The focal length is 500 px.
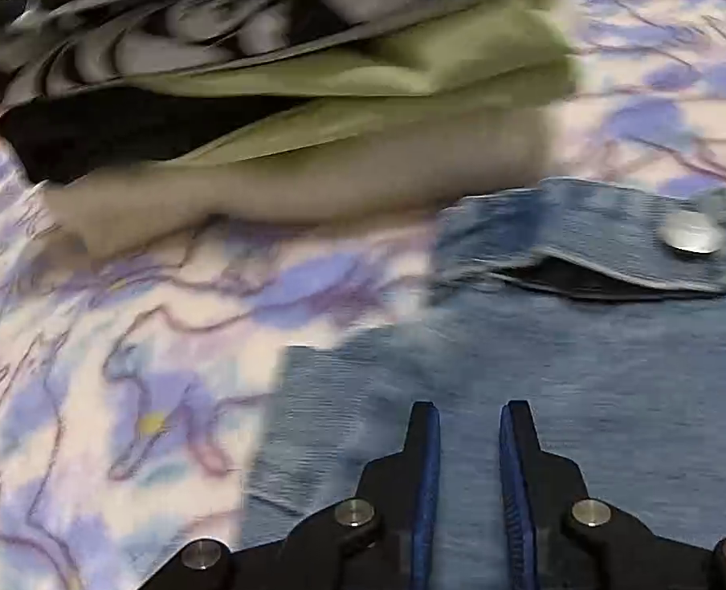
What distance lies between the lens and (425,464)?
0.084 m

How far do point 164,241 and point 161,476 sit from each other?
113 millimetres

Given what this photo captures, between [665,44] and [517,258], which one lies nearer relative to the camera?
[517,258]

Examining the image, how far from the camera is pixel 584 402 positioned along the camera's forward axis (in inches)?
3.44

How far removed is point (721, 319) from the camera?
0.086 m

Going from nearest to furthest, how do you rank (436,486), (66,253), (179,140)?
(436,486) < (179,140) < (66,253)

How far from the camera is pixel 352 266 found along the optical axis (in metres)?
0.152

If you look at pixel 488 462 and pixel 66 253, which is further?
pixel 66 253

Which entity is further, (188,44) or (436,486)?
(188,44)

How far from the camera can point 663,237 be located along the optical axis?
10.0cm

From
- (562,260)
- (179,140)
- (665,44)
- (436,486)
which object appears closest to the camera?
(436,486)

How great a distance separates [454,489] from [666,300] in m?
0.062

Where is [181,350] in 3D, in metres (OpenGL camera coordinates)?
(-0.060, -0.018, -0.153)

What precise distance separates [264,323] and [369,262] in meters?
0.037

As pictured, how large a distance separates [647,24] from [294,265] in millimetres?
230

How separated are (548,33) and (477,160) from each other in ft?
0.152

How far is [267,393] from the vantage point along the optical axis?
5.04 inches

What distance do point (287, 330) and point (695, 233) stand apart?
0.367 feet

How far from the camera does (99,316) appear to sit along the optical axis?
18.3 cm

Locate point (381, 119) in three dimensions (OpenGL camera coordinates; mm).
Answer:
(4, 51, -139)

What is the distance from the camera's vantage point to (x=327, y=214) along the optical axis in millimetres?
168

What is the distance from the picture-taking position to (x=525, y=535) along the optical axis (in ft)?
0.221

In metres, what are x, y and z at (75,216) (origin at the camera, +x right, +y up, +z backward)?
(-0.135, 0.035, -0.199)
